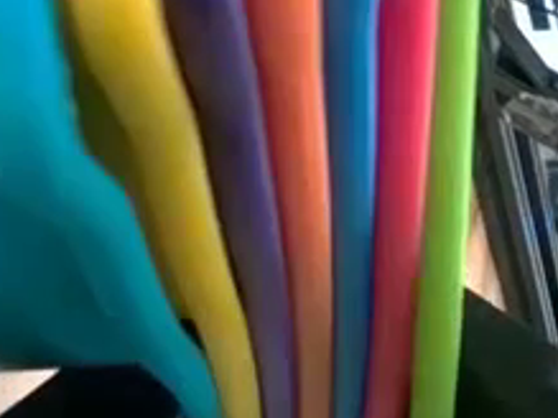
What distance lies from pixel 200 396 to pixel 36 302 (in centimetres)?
1.7

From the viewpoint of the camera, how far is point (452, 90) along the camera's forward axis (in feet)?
0.227

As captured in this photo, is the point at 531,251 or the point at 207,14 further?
the point at 531,251

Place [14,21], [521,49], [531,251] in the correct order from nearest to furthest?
[14,21]
[521,49]
[531,251]

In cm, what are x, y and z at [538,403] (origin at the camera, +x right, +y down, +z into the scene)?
(2.0, 1.5, 6.8)

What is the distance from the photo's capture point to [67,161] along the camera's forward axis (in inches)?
2.37

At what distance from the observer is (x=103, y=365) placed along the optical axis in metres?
0.073

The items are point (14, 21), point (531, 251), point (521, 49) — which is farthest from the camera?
point (531, 251)

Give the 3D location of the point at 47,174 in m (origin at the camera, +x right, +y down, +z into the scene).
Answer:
(-0.017, -0.003, 0.060)

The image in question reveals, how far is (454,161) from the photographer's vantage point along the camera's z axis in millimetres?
72

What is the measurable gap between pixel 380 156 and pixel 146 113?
0.071ft

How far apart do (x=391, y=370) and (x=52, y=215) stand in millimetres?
36

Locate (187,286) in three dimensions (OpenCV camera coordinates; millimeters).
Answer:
(-8, 7, 74)

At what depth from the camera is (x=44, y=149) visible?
0.193 feet

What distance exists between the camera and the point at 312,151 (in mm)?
69

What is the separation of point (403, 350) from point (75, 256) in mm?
32

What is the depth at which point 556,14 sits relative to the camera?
0.710m

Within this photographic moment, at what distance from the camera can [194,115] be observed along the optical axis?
0.064m

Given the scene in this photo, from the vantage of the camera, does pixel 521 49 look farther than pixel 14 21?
Yes

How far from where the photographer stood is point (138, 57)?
0.190ft

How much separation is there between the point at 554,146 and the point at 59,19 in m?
0.369

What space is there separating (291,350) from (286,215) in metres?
0.014

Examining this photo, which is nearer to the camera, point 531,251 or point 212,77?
point 212,77
